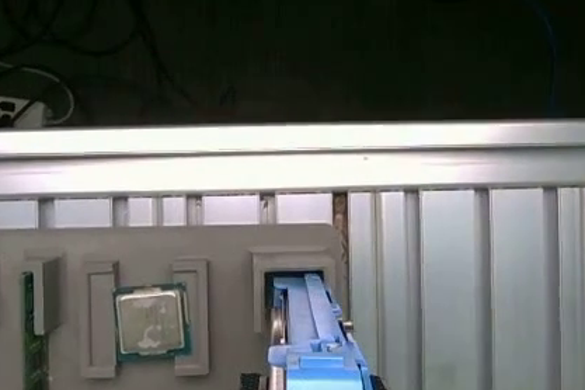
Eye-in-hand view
Would the test x > width / 2 evaluate to true for the processor?
No
Reading the photo row by row from the top, which of the grey fixture or the processor would you reach first?
The grey fixture
With the photo rotated by two full turns, is the disk to the left or right of the processor?
Right
With x increasing toward the image's left edge, which of the disk or the grey fixture has the smaller x?
The disk
